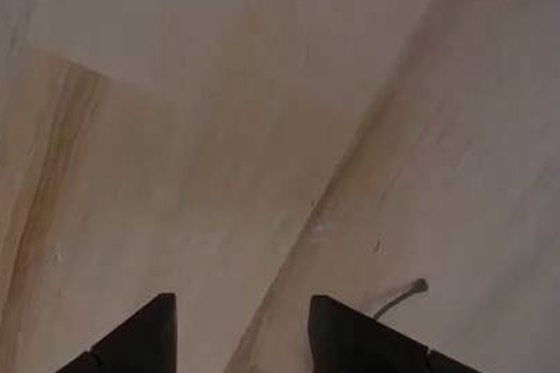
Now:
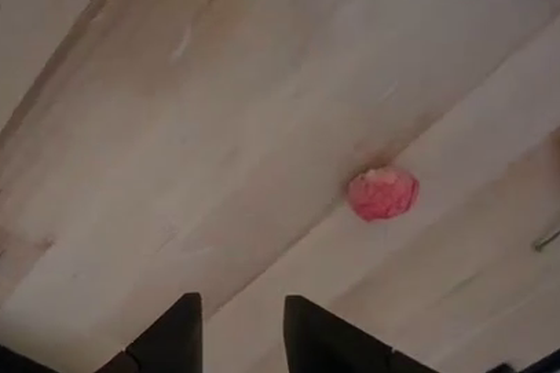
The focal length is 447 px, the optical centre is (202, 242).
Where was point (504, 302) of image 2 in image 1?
out of view
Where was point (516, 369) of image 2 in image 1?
out of view
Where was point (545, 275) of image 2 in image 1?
out of view
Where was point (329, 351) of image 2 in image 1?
on the gripper
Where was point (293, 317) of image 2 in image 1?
on the gripper
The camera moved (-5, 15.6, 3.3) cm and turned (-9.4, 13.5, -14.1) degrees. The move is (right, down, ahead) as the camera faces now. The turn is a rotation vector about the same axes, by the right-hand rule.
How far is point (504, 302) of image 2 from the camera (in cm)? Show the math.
Match in image 1: out of view, so can't triangulate
Depth by eye: about 26.0 cm
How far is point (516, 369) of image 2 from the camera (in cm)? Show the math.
Match in image 1: out of view, so can't triangulate
Depth by eye: about 29.6 cm
